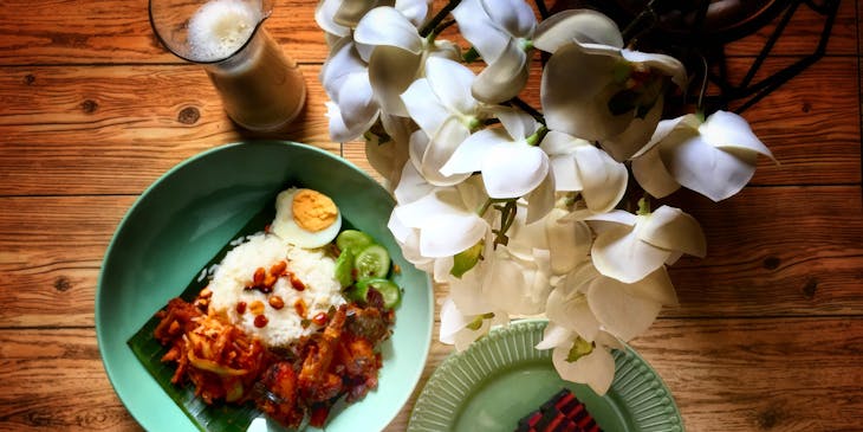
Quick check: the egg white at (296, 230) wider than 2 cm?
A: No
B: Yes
B
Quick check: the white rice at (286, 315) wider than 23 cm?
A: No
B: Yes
A
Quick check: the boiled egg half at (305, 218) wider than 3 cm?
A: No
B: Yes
B
